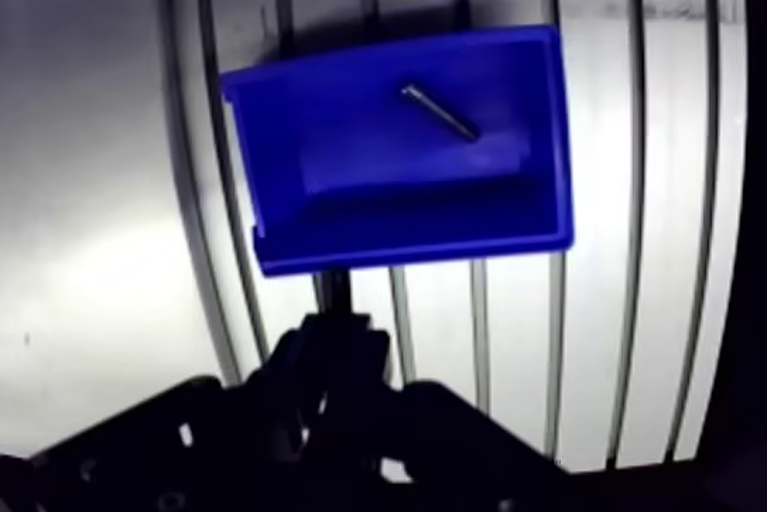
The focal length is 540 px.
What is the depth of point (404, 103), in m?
0.289
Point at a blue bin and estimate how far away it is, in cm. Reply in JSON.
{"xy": [379, 193], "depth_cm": 31.1}
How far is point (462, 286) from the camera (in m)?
0.335
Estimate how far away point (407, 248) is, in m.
0.255
